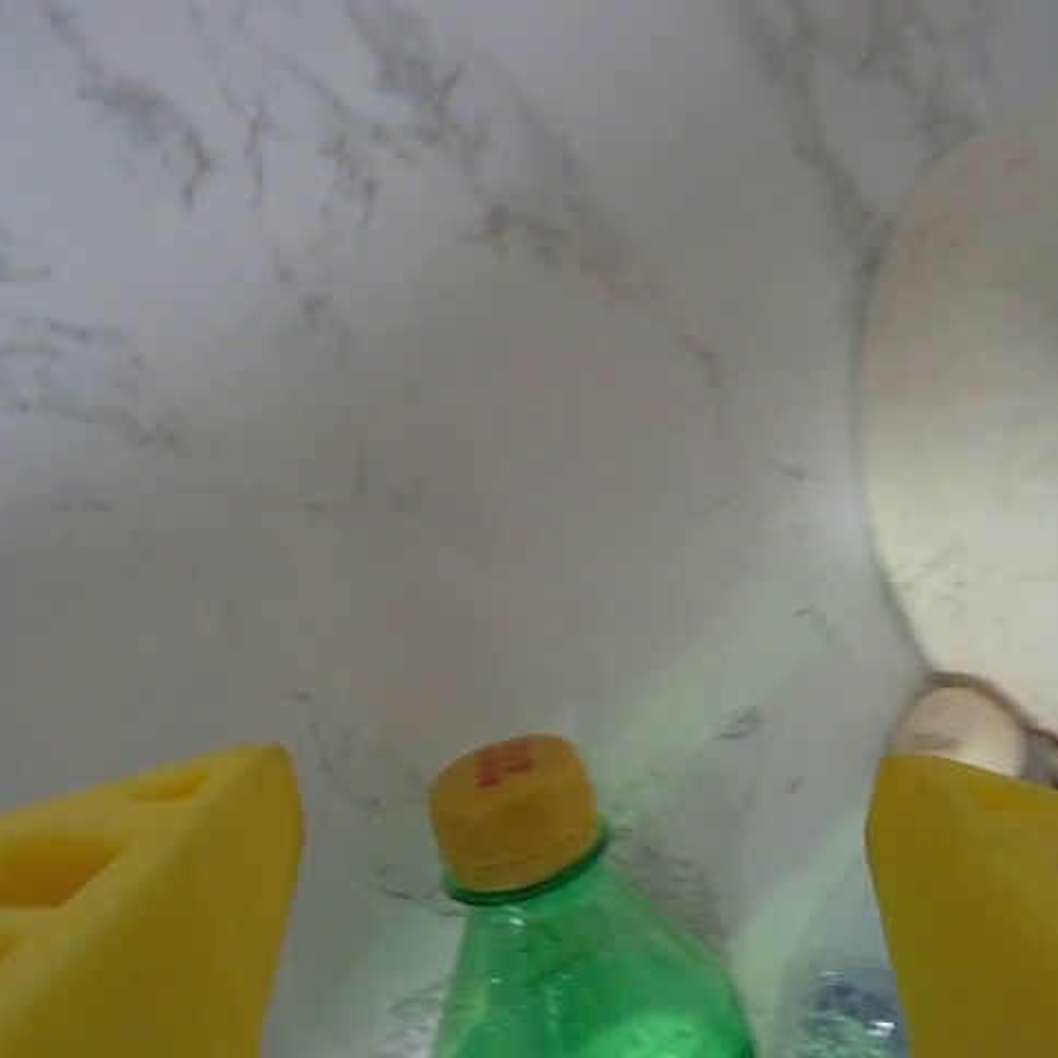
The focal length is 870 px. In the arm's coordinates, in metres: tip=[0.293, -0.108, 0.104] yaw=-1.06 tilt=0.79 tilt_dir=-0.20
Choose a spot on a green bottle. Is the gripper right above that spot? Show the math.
Green bottle: pixel (576, 968)
Going straight down, the gripper lands at: (332, 688)
Gap right in the picture ≈ 0.030 m
Gap up in the picture ≈ -0.044 m
Picture right, in the arm's axes = (cos(yaw), sin(yaw)) = (cos(-1.06), sin(-1.06)) = (0.489, -0.872)
Picture up, in the arm's axes = (-sin(yaw), cos(yaw)) = (0.872, 0.489)
Move = gap right · picture right + gap up · picture up = 0.030 · (0.489, -0.872) + (-0.044) · (0.872, 0.489) = (-0.024, -0.048) m
Target = tip + move = (0.293, -0.108) + (-0.024, -0.048) = (0.269, -0.156) m
Length of the move = √((-0.024)² + (-0.048)²) = 0.054 m
Lined up (within 0.02 m)? 0.054 ≥ 0.02, so no
